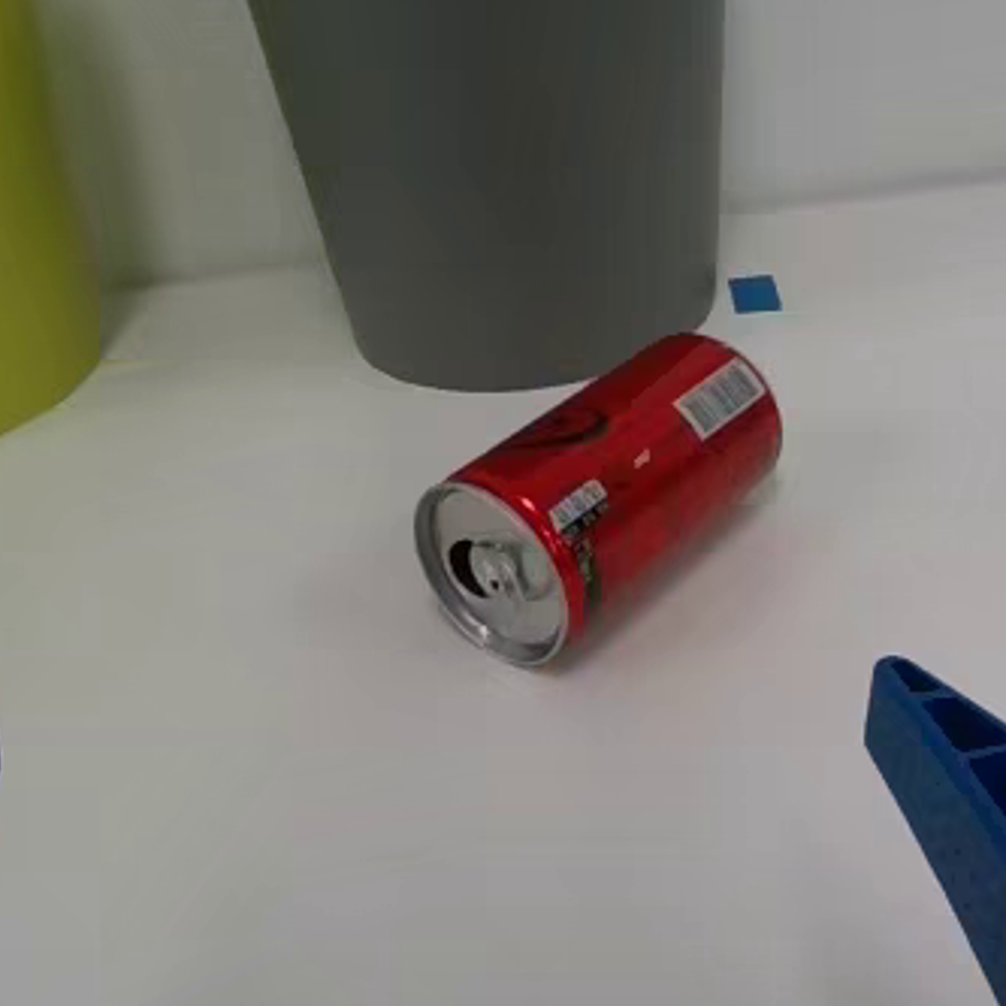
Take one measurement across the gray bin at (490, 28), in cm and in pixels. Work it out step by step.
Real size ≈ 16.1 cm
Opposite edges: (283, 98), (723, 4)
Size in the image = √((723 − 283)² + (98 − 4)²) = 450 px
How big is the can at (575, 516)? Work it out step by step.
Real size ≈ 11.1 cm
Opposite edges: (442, 606), (768, 388)
Size in the image = √((768 − 442)² + (606 − 388)²) = 392 px
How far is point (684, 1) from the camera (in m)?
0.399
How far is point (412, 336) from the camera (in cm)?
45.8
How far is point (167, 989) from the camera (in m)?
0.237
